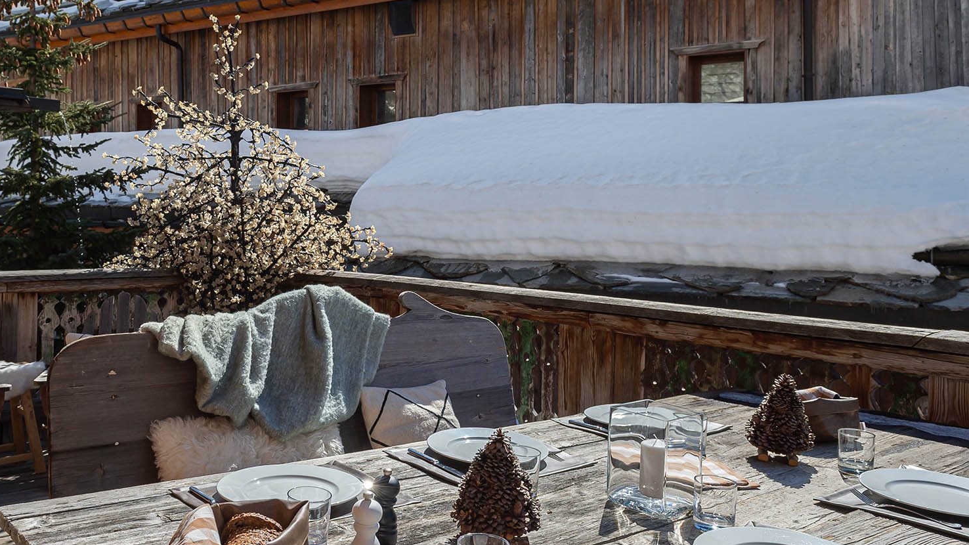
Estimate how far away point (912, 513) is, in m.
1.80
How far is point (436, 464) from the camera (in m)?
2.12
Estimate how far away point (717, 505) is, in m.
1.63
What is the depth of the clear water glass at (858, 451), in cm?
201.2
